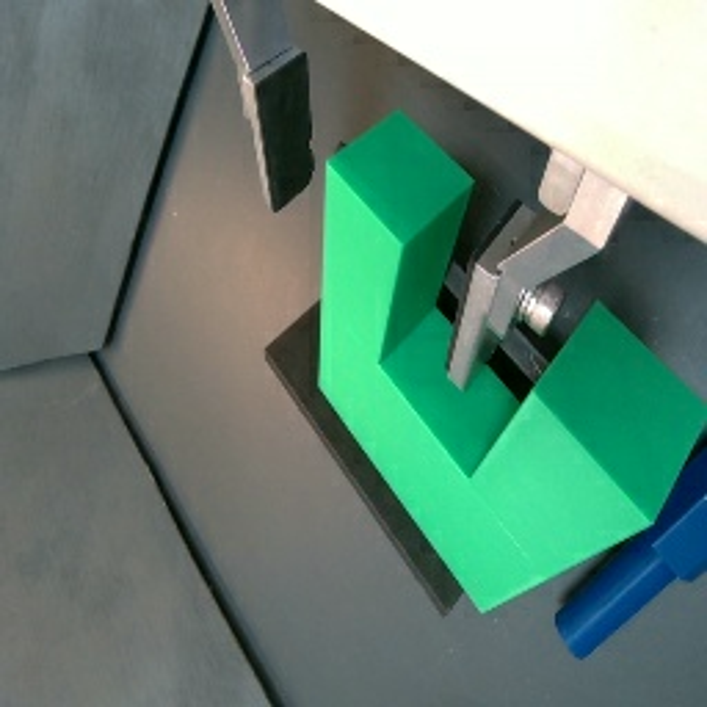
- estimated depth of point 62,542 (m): 0.300
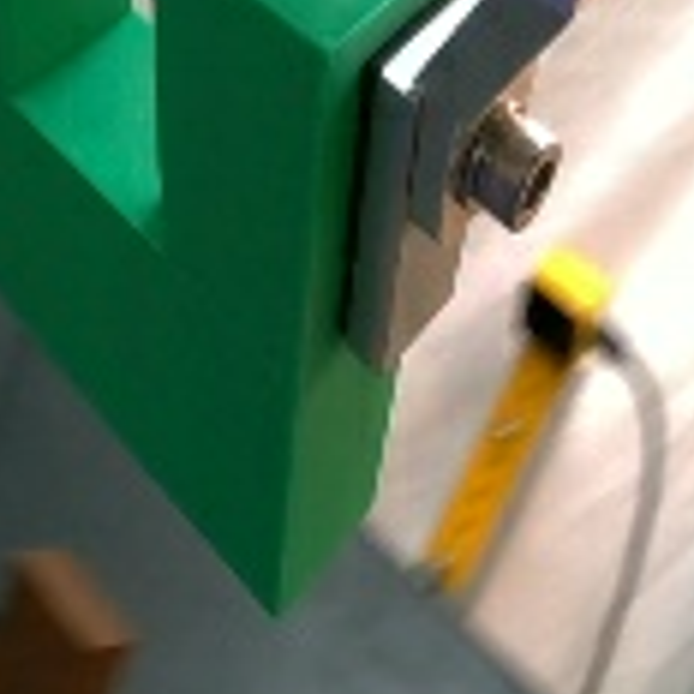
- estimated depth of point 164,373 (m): 0.166
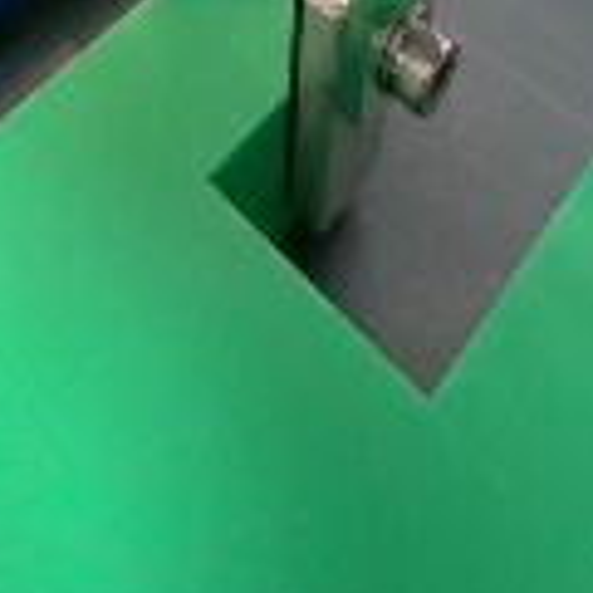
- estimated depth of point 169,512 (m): 0.101
